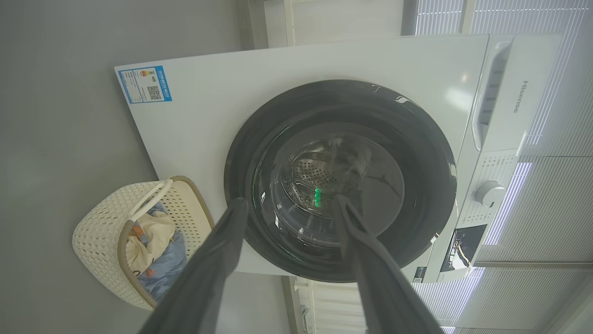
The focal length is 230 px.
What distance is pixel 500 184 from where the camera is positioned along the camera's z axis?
46.8 cm

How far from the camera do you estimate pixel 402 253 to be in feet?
1.73

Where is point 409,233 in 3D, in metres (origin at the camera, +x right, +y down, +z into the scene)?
(0.253, 0.122, 0.506)

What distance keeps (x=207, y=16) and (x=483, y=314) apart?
2998 millimetres

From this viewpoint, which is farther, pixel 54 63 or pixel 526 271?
pixel 526 271

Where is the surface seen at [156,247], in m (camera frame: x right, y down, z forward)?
(-0.293, 0.142, 0.473)

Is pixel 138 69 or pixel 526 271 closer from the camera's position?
pixel 138 69

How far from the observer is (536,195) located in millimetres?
1449

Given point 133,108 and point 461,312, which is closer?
point 133,108

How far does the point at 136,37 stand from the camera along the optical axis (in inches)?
20.92

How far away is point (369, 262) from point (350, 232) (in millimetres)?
14

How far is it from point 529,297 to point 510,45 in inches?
99.65

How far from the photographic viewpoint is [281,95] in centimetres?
40.7

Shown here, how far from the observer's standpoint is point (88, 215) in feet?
1.36

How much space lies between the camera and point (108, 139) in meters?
0.47

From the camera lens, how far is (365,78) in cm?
39.5

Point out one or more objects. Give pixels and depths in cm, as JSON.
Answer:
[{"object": "round knob", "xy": [490, 194], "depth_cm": 46.6}]

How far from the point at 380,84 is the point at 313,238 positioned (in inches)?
15.27
